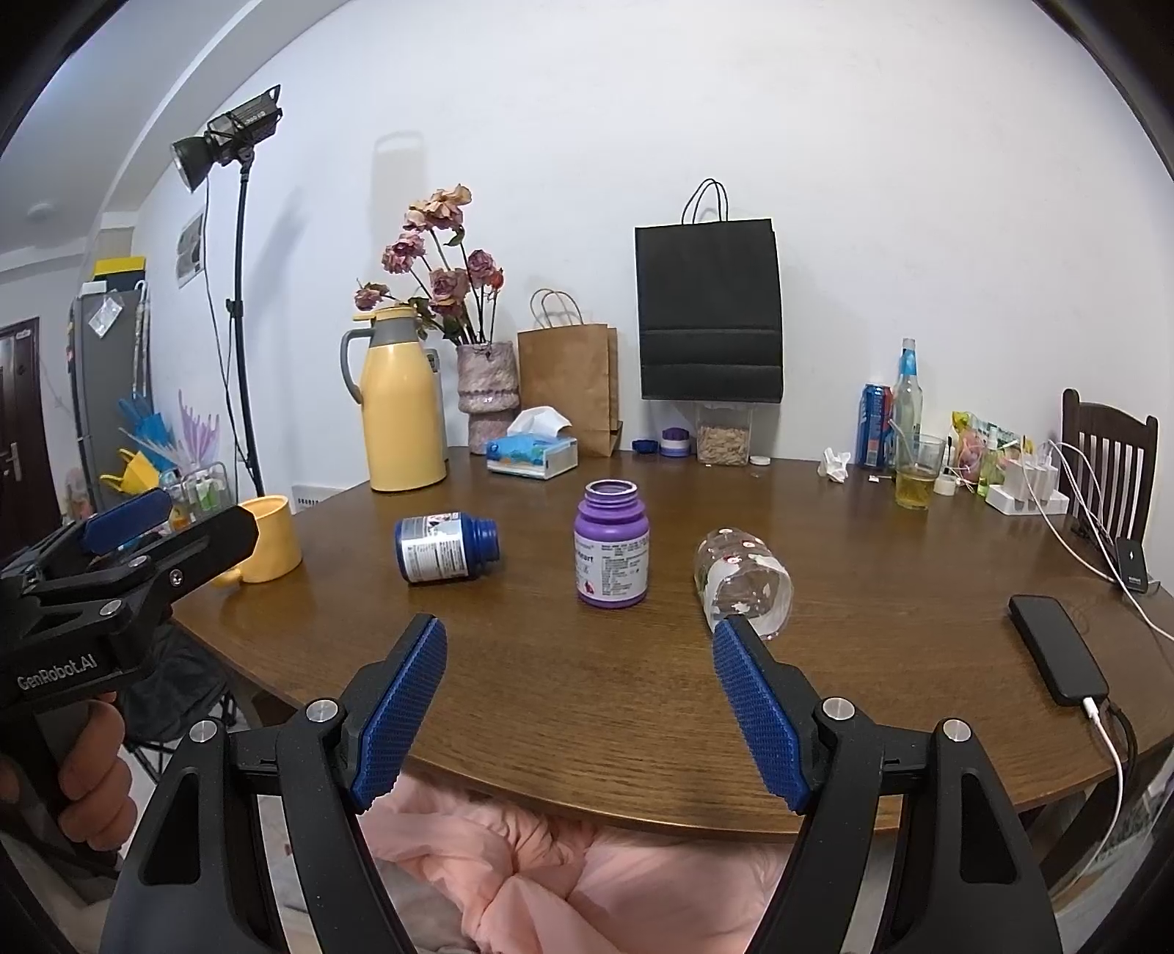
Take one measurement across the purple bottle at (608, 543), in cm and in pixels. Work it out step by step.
True size ≈ 6.1 cm
Opposite edges: (574, 543), (649, 543)
Size in the image = 649 − 574 = 75 px
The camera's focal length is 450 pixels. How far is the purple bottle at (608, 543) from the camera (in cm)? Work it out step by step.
Depth = focal length × true size ÷ size in the image = 450 × 6.1 ÷ 75 = 36.6 cm
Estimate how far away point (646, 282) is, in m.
0.732
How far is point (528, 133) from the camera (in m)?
0.778
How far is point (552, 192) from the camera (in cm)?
81.8
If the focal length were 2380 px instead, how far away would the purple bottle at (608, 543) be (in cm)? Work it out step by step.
Depth = focal length × true size ÷ size in the image = 2380 × 6.1 ÷ 75 = 193.6 cm
